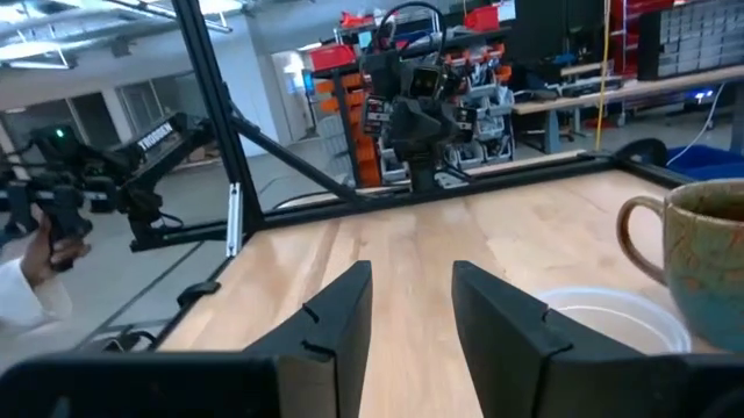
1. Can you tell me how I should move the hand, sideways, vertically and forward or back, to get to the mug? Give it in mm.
Right 226 mm, then down 93 mm, then forward 128 mm
